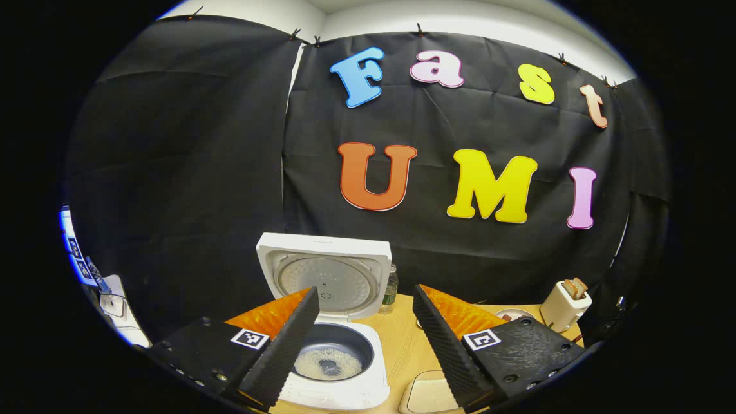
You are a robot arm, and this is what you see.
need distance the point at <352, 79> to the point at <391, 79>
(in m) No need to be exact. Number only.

0.17

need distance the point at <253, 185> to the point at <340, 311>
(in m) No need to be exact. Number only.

0.64

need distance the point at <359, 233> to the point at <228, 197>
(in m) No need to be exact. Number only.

0.55

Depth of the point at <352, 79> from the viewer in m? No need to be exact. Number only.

0.71

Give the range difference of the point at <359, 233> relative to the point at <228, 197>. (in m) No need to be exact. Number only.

0.18

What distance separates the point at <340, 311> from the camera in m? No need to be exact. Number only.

0.39

